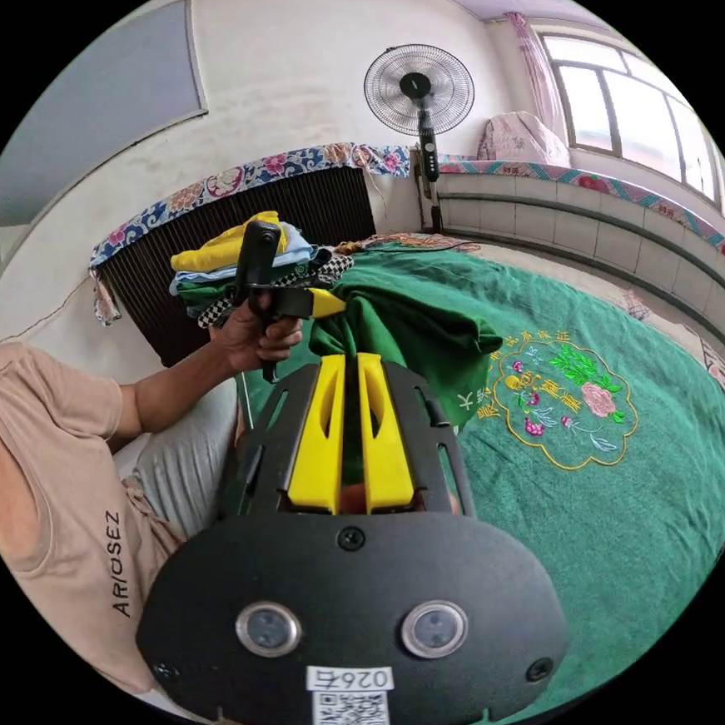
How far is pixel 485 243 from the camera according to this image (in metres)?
1.577

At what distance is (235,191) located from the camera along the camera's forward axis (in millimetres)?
1019

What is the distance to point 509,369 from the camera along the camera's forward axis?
0.452 m

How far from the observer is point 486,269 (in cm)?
77.9

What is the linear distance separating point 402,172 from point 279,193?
1027 mm

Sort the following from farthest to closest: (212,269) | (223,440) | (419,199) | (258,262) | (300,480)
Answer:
(419,199) > (212,269) > (223,440) > (258,262) > (300,480)

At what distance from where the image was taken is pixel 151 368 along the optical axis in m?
1.198

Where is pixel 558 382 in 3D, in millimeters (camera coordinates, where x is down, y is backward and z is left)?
(42, -384, -404)

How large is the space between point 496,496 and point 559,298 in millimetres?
629

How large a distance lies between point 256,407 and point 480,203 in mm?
1988

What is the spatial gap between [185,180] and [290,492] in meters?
1.693

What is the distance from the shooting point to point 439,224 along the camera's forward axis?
1497 mm

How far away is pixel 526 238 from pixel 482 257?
2.874ft

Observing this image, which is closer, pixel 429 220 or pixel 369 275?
pixel 369 275

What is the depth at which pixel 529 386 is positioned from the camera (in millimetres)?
406

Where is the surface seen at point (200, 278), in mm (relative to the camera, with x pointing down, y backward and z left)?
(-301, -693, 583)

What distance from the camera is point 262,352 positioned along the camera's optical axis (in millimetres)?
280

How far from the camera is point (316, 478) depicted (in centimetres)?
6.5

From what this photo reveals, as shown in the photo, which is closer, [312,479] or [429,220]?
[312,479]

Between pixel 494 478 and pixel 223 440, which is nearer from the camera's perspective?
pixel 494 478

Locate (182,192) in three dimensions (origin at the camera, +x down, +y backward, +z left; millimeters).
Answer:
(-954, -871, 1010)

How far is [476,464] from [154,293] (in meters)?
1.660

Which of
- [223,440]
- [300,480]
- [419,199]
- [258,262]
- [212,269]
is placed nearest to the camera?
[300,480]
